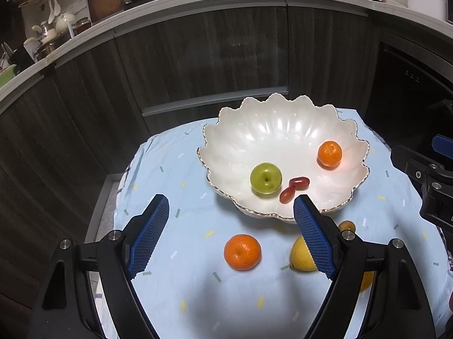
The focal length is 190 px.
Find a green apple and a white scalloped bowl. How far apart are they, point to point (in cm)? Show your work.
Green apple: pixel (265, 176), depth: about 26.4 cm
White scalloped bowl: pixel (280, 132), depth: about 39.2 cm
Gap in the image plane: about 9.2 cm
Depth gap = 39.2 - 26.4 = 12.8 cm
Straight-line distance = sqrt(gap in the image plane^2 + depth gap^2) = sqrt(9.2^2 + 12.8^2) = 15.8 cm
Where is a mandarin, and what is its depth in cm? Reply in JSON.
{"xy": [242, 249], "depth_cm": 20.1}
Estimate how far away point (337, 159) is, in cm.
28.8
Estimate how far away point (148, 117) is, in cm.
71.4
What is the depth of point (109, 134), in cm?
74.5
